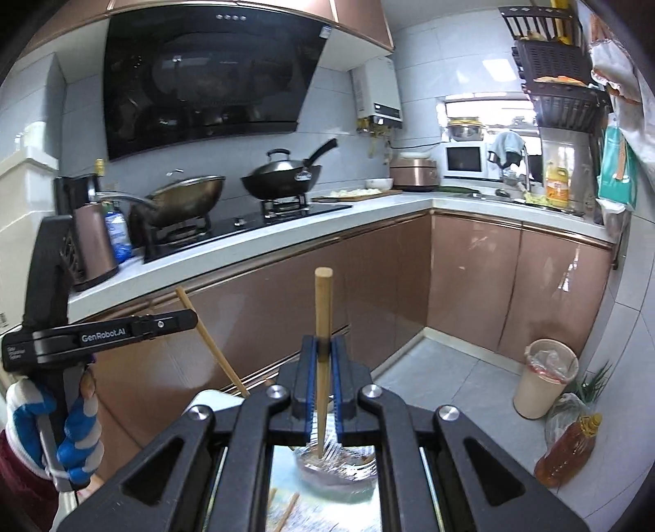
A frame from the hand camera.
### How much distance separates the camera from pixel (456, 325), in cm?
118.2 cm

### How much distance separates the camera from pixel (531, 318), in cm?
82.5 cm

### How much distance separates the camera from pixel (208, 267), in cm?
52.2 cm

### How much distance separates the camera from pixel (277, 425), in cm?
6.7 cm

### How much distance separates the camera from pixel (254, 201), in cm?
113.1 cm

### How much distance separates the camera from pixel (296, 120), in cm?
105.6 cm

